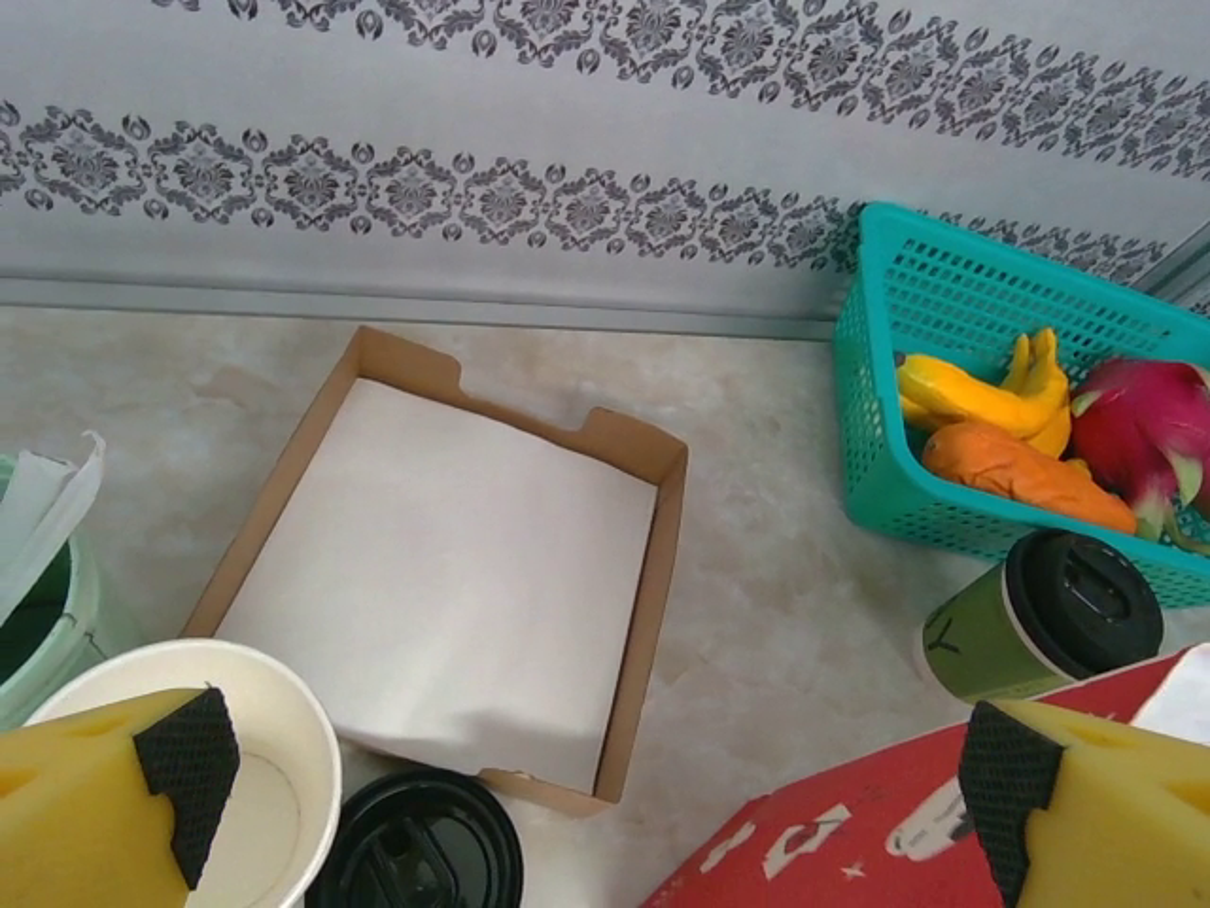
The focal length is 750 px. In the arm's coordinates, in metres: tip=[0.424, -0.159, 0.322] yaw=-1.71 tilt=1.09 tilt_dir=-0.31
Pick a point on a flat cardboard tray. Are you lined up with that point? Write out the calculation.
Flat cardboard tray: at (454, 566)
Going straight down, the gripper lands at: (384, 901)
Error right in the picture: about 0.011 m
Error up in the picture: about 0.161 m
Picture right, in the arm's axes = (cos(yaw), sin(yaw)) = (cos(-1.71), sin(-1.71)) = (-0.139, -0.990)
Picture up, in the arm's axes = (-sin(yaw), cos(yaw)) = (0.990, -0.139)
Move = error right * picture right + error up * picture up = 0.011 * (-0.139, -0.990) + 0.161 * (0.990, -0.139) = (0.158, -0.033) m
Target = tip + move = (0.424, -0.159) + (0.158, -0.033) = (0.582, -0.192) m
Distance to move = sqrt(0.158^2 + (-0.033)^2) = 0.161 m
Lined up (within 0.02 m)? 0.161 >= 0.02, so no
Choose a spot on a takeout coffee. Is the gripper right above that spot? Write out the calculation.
Takeout coffee: at (1042, 617)
Going straight down, the gripper lands at: (384, 901)
Error right in the picture: about 0.301 m
Error up in the picture: about 0.128 m
Picture right, in the arm's axes = (cos(yaw), sin(yaw)) = (cos(-1.71), sin(-1.71)) = (-0.139, -0.990)
Picture up, in the arm's axes = (-sin(yaw), cos(yaw)) = (0.990, -0.139)
Move = error right * picture right + error up * picture up = 0.301 * (-0.139, -0.990) + 0.128 * (0.990, -0.139) = (0.085, -0.316) m
Target = tip + move = (0.424, -0.159) + (0.085, -0.316) = (0.509, -0.475) m
Distance to move = sqrt(0.085^2 + (-0.316)^2) = 0.327 m
Lined up (within 0.02 m)? 0.327 >= 0.02, so no
